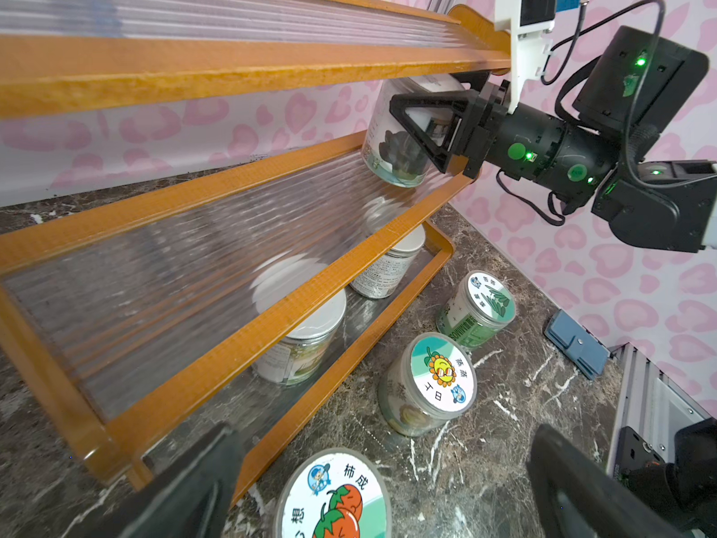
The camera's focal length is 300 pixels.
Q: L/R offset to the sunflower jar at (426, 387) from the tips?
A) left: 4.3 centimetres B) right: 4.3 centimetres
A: B) right: 4.3 centimetres
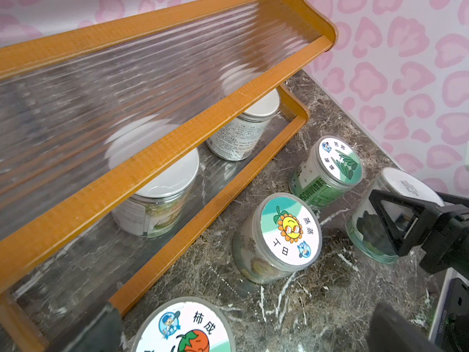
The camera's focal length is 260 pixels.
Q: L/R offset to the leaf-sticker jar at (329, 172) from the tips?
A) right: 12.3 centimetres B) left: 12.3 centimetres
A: A) right: 12.3 centimetres
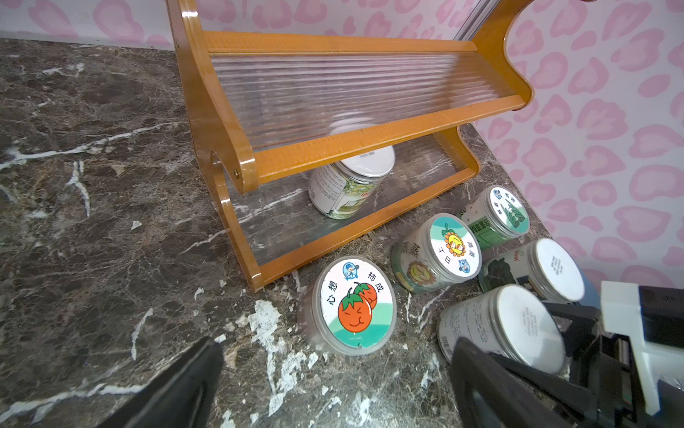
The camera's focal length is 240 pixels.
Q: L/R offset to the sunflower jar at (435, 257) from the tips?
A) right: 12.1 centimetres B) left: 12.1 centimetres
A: A) right: 12.1 centimetres
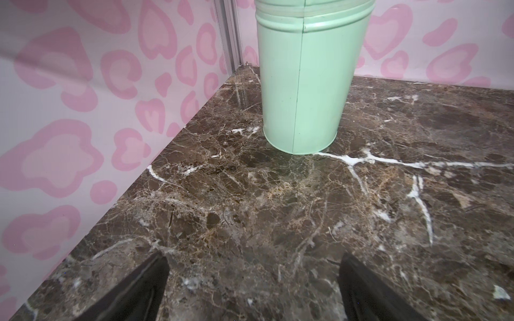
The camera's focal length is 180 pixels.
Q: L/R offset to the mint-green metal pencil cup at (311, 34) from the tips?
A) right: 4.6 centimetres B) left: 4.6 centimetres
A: A) right: 4.6 centimetres
